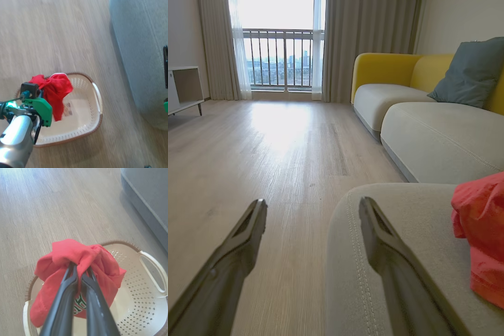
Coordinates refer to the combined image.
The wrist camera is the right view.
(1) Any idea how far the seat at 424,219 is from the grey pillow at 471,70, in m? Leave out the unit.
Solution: 1.44
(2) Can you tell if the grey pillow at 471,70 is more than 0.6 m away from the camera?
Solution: Yes.
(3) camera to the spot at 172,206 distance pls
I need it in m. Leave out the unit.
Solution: 0.94
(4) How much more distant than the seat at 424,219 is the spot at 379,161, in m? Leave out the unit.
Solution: 1.12
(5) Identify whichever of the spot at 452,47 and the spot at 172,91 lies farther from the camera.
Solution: spot at 452,47
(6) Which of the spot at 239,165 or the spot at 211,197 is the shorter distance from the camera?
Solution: spot at 211,197
